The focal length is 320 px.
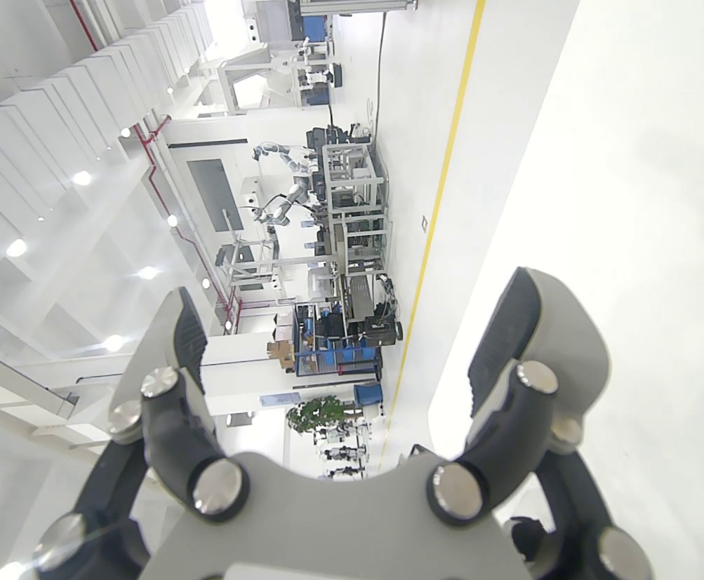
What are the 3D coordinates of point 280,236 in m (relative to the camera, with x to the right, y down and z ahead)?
(-1.120, -0.847, 4.767)

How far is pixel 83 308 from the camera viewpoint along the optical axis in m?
4.402

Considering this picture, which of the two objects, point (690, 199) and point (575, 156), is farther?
point (575, 156)

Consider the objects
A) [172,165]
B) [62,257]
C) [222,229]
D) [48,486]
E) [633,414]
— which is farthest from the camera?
[222,229]

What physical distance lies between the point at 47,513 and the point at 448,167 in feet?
20.582

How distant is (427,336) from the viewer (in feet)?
10.032

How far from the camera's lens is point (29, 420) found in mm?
3885

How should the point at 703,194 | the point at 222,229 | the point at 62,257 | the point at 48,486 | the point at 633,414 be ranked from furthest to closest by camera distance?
the point at 222,229
the point at 48,486
the point at 62,257
the point at 633,414
the point at 703,194

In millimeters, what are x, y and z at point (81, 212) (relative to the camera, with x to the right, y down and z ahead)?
(-3736, -1077, 4099)

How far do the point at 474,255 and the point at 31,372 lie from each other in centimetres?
501.1

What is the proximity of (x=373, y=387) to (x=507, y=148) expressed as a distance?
5.231 metres

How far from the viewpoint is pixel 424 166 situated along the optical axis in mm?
2600

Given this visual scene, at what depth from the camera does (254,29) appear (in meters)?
5.195

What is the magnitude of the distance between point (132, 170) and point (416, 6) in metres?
4.719

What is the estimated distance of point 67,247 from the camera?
379.3 cm

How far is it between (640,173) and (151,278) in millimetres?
6681

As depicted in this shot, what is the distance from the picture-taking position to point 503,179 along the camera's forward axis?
5.036 ft

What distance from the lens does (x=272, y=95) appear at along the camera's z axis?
19.836 feet

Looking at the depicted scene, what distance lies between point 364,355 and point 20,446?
4.799m

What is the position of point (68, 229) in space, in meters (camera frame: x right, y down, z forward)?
(-3.739, -0.807, 3.922)

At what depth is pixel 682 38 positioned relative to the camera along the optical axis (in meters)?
0.180

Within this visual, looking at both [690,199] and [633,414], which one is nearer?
[690,199]

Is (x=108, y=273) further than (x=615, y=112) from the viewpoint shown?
Yes
